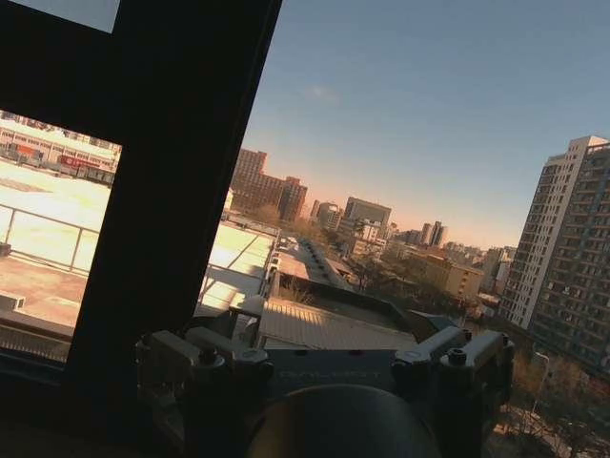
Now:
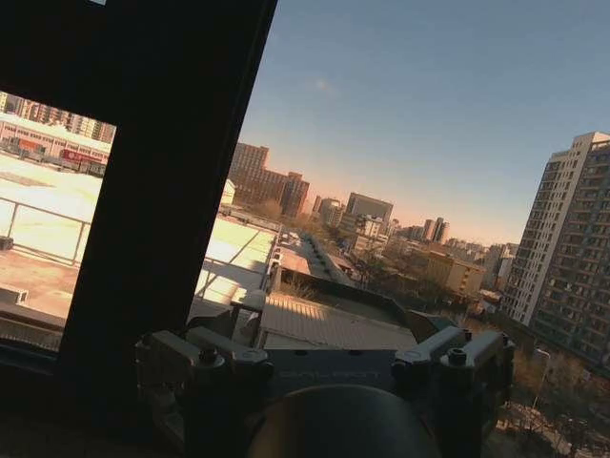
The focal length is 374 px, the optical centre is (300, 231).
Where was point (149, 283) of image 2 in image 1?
[148, 289]
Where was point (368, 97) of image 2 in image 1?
[366, 103]
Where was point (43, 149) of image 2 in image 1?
[40, 154]
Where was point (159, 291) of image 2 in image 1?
[158, 297]
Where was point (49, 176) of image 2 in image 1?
[46, 182]
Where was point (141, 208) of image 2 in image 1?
[140, 214]
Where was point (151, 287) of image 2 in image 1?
[150, 293]
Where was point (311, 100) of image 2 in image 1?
[309, 106]
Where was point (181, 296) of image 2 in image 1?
[184, 302]
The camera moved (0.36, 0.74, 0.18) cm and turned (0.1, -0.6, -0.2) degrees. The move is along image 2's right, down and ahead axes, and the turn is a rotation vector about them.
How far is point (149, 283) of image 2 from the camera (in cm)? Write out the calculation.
Match in image 1: (148, 289)
Lens distortion: small
Corrected for the turn = (148, 289) rotated by (-0.1, 0.6, 0.2) degrees = (152, 289)
Parallax in y = 289 - 283 = 6 px, too small to triangulate
Estimated depth ≈ 45.6 cm
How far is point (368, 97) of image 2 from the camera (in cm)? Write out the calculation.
Match in image 1: (366, 103)
Lens distortion: small
Corrected for the turn = (366, 103) rotated by (-0.1, 0.6, 0.2) degrees = (370, 104)
Parallax in y = 104 - 97 = 7 px, too small to triangulate
Estimated depth ≈ 49.5 cm
